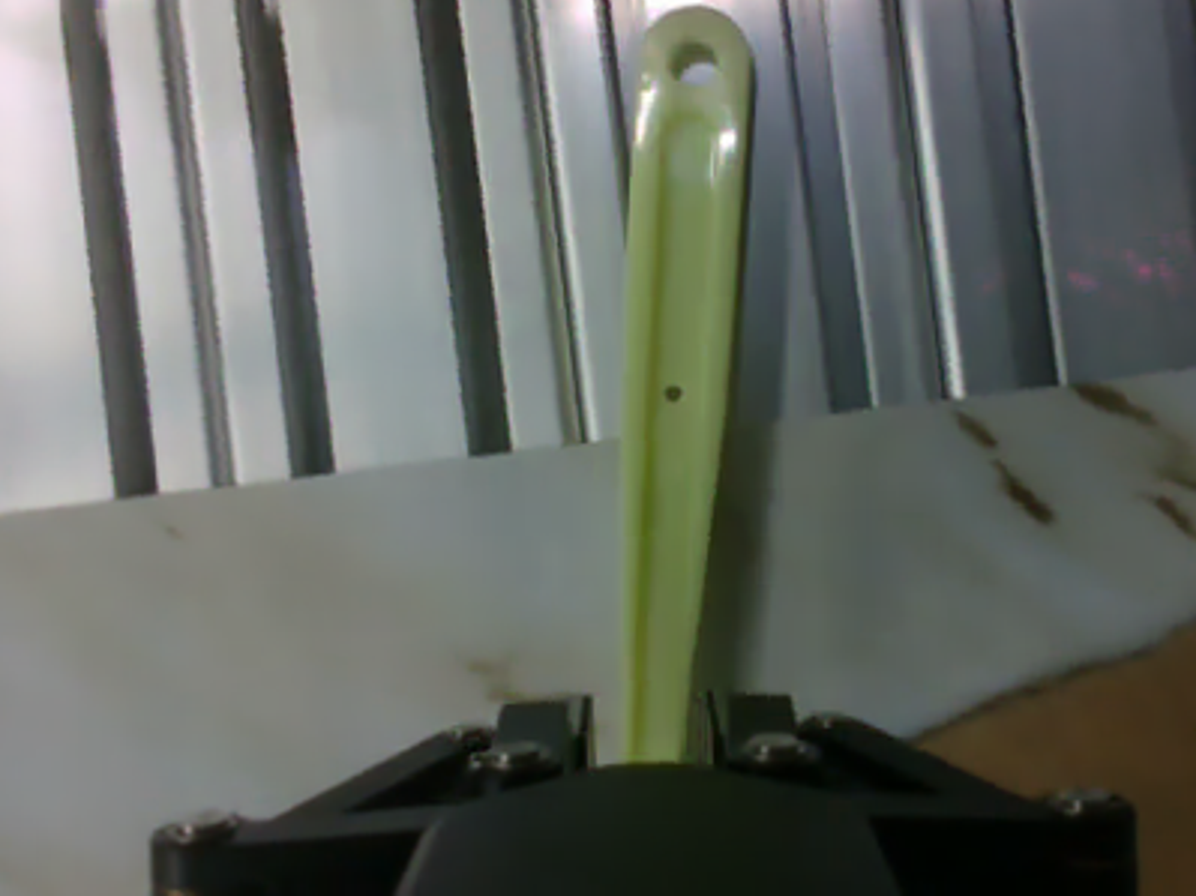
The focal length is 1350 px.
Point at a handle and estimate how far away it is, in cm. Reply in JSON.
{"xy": [696, 61], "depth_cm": 29.1}
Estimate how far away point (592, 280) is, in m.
0.296
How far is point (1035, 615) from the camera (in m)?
0.287
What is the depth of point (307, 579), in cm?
29.8
